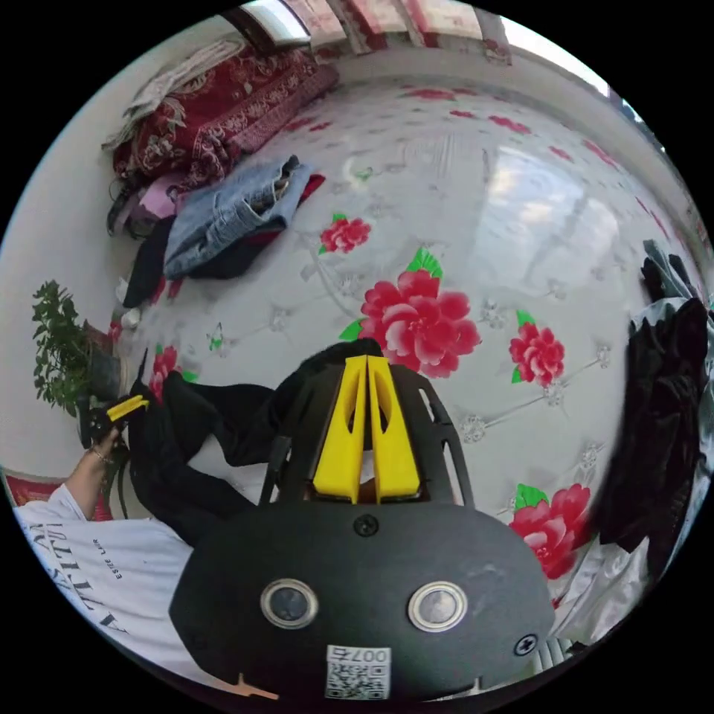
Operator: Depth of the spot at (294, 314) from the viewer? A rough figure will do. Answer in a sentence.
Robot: Seen from the camera, the spot at (294, 314) lies at a depth of 28 cm.
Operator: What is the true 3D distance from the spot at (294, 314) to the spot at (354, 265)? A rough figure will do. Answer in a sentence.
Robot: The vector from the spot at (294, 314) to the spot at (354, 265) has a length of 11 cm.
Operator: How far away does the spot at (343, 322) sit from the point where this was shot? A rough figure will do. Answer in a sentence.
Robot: In this image, the depth of the spot at (343, 322) is roughly 26 cm.
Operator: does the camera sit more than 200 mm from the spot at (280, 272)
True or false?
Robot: True.
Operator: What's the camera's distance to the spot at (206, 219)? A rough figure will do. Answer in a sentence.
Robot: The camera sees the spot at (206, 219) at a depth of 26 cm.
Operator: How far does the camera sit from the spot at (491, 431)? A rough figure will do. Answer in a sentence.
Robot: From where the picture was taken, the spot at (491, 431) is about 20 cm away.
